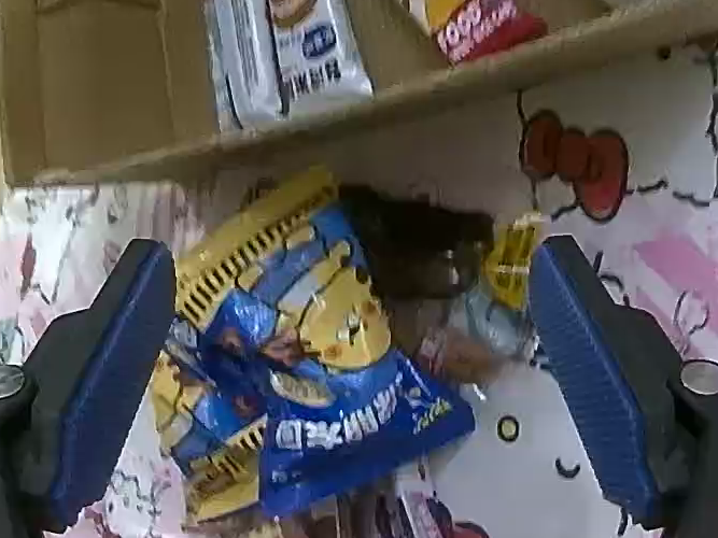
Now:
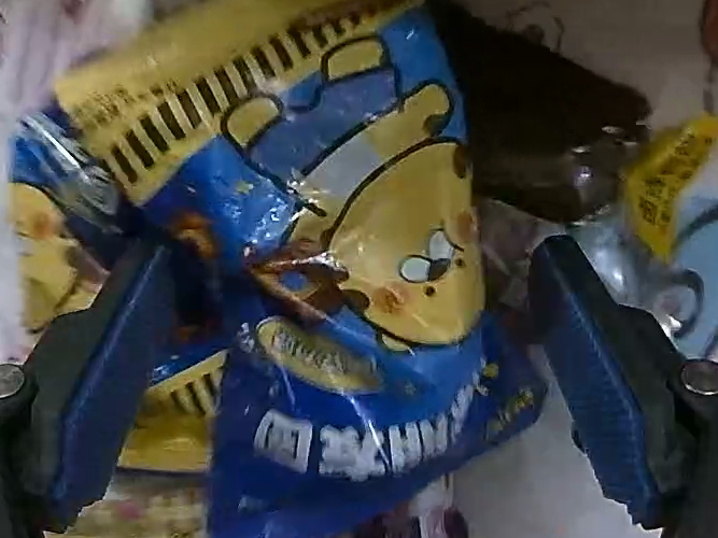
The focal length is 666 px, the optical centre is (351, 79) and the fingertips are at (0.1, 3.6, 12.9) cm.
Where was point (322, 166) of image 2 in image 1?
[289, 293]
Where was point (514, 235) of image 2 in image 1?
[422, 315]
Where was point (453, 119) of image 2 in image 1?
[354, 255]
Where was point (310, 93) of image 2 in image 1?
[279, 258]
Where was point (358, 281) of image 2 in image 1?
[315, 345]
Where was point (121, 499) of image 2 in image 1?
out of view
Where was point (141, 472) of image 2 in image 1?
[235, 513]
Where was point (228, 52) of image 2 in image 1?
[235, 246]
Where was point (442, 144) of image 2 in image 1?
[350, 269]
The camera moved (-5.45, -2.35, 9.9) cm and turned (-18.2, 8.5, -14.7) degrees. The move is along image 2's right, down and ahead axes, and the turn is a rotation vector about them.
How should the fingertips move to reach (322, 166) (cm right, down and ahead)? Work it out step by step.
Match in image 1: (289, 293)
Lens distortion: small
With the camera's turn undone = (289, 293) rotated by (18.2, -8.5, 14.7) degrees = (167, 45)
Parallax in x = 167 - 322 = -155 px
Pixels from centre = 167 - 351 = -184 px
Depth = (focal length * move right - pixels from centre * move ahead) / parallax = (666 * (-5.45) - (-184) * 9.9) / (-155) = (-3629.7 - (-1821.6)) / (-155) = -1808.1 / (-155) = 11.7 cm
Right of the camera = (x - centre x) * depth / focal length = (322 - 351) * 11.7 / 666 = -0.5 cm
Down from the camera = (y - centre y) * depth / focal length = (166 - 79) * 11.7 / 666 = 1.5 cm
Offset = (right, down, depth) - fingertips = (-0.5, 1.5, 11.7) - (0.1, 3.6, 12.9) = (-0.6, -2.1, -1.2) cm
Between the fingers? no
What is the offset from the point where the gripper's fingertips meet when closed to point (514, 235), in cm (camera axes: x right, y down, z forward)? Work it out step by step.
Match in image 1: (422, 315)
Lens distortion: small
With the camera's turn undone = (422, 315) rotated by (18.2, -8.5, 14.7) degrees = (290, 93)
Parallax in x = 290 - 514 = -224 px
Pixels from centre = 290 - 351 = -61 px
Depth = (focal length * move right - pixels from centre * move ahead) / parallax = (666 * (-5.45) - (-61) * 9.9) / (-224) = (-3629.7 - (-603.9)) / (-224) = -3025.8 / (-224) = 13.5 cm
Right of the camera ~ 3.4 cm
Down from the camera ~ 3.3 cm
Offset = (right, down, depth) - fingertips = (3.4, 3.3, 13.5) - (0.1, 3.6, 12.9) = (3.3, -0.3, 0.6) cm
Between the fingers? maybe
